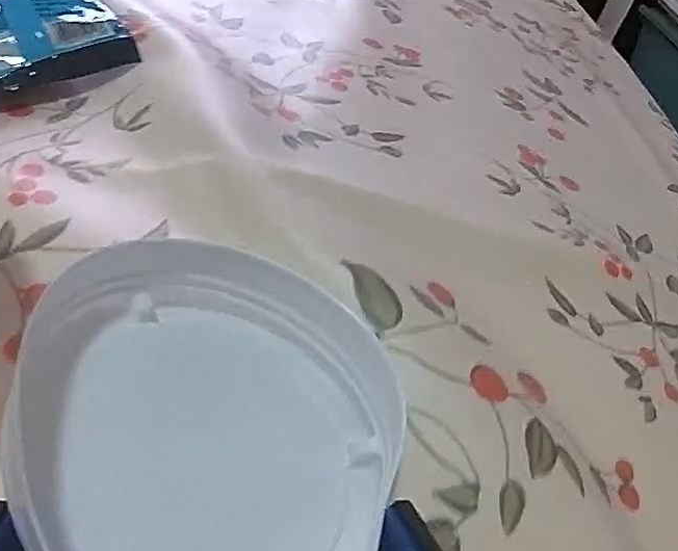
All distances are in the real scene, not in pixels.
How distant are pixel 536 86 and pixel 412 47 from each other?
0.076 meters

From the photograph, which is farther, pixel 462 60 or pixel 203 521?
pixel 462 60

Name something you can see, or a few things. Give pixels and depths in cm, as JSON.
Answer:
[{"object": "blue wrapper", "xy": [31, 43], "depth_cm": 20.8}, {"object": "round white plastic lid", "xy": [213, 475], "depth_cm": 11.9}]

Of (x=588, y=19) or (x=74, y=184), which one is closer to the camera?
(x=74, y=184)

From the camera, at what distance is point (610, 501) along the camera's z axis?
0.156m

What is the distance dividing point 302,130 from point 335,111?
24 mm

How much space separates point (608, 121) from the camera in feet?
1.142

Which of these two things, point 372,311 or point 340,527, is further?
point 372,311

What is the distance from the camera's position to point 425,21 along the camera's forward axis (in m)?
0.361

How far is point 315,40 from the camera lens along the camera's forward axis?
29.4 centimetres

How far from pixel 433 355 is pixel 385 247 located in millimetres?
39

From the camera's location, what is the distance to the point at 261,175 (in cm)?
19.9

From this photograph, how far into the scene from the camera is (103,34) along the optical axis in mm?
223

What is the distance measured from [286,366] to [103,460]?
0.045 metres

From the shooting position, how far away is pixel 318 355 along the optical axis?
143mm

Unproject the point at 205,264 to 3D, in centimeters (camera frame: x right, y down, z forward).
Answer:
(-3.0, -0.3, 14.3)

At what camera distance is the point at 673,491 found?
0.550 feet

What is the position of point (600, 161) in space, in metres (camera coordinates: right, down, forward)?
(0.133, -0.059, 0.301)
